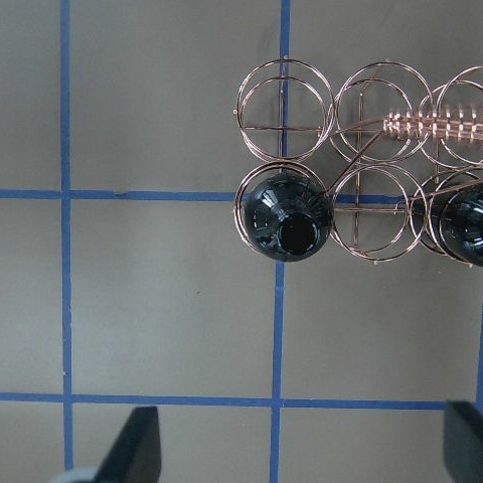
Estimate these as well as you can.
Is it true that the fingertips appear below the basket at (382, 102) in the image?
Yes.
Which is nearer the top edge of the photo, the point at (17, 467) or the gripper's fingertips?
The gripper's fingertips.
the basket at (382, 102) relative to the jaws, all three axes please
Right by 11.9 cm / up by 17.2 cm / forward by 38.2 cm.
